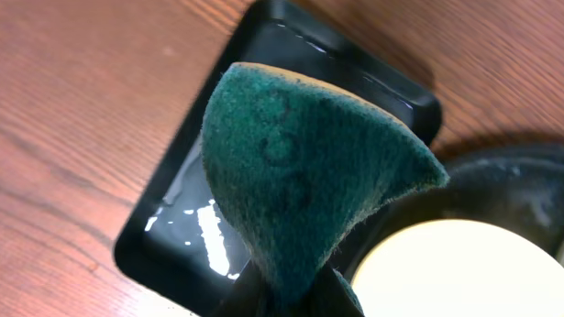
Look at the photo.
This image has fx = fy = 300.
Q: depth of the surface at 481,164
A: 0.282 metres
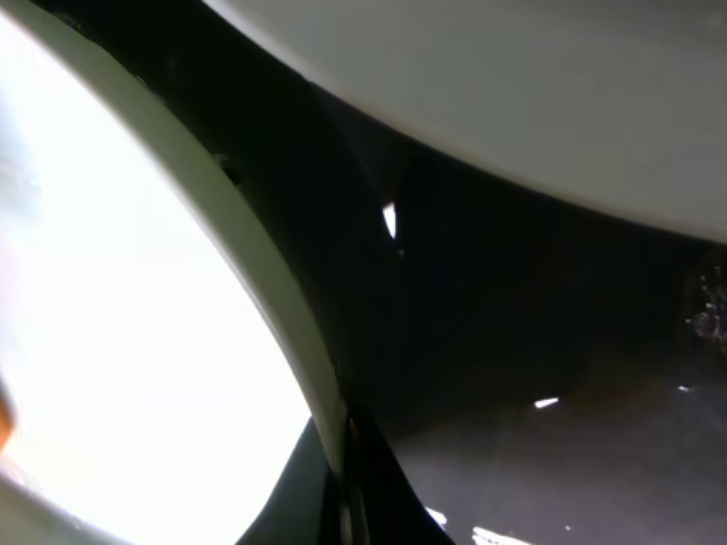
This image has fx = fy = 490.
Q: depth of the surface at 191,460
A: 0.127 metres
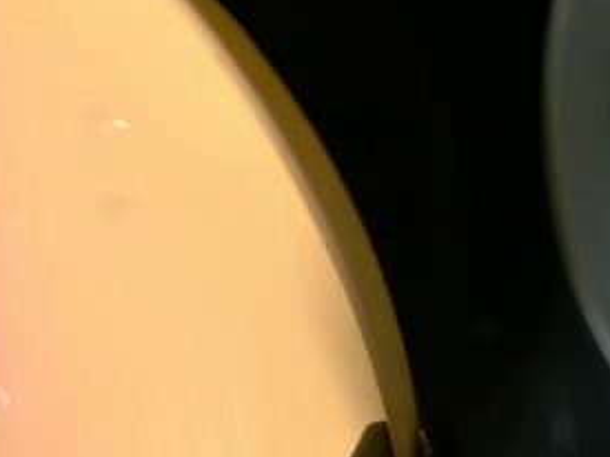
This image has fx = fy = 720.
Q: depth of the surface at 100,49
A: 0.112 metres
